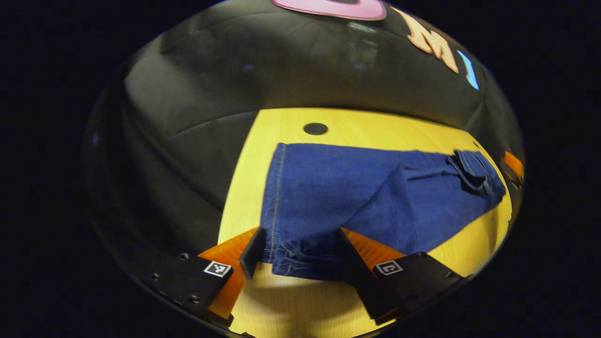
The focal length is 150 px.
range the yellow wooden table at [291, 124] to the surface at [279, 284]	0.34m
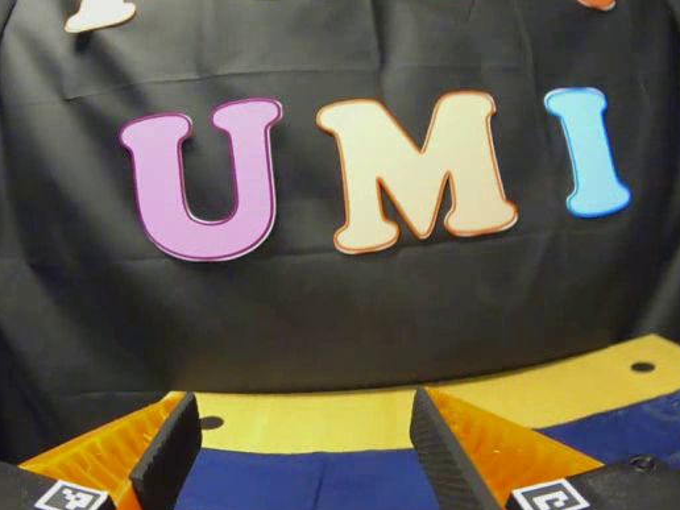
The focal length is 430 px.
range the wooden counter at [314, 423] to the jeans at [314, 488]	0.21m
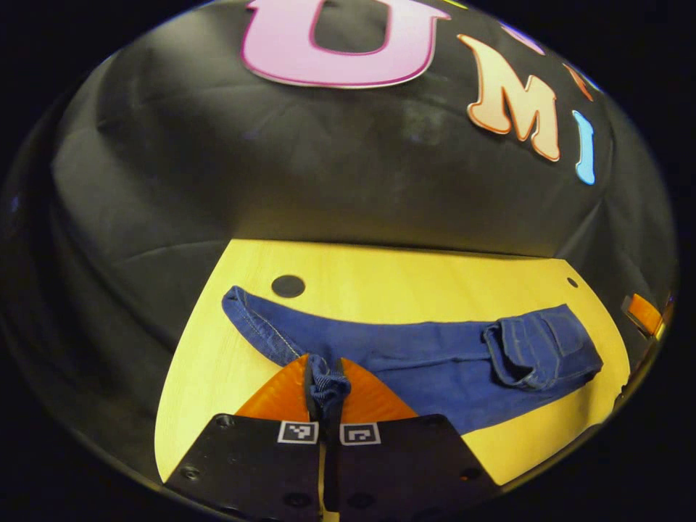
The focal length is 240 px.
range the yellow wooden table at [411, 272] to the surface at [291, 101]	0.41m
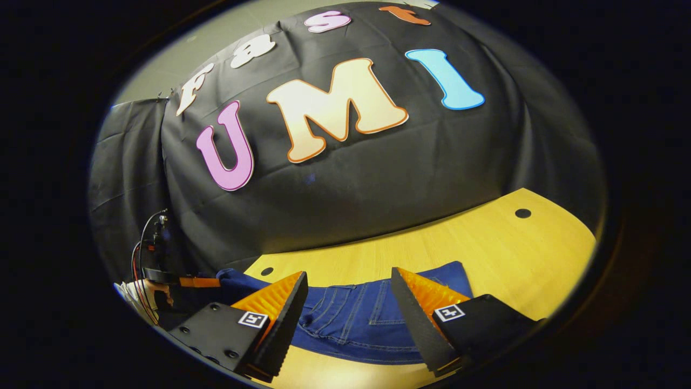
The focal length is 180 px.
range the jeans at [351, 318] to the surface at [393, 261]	0.21m
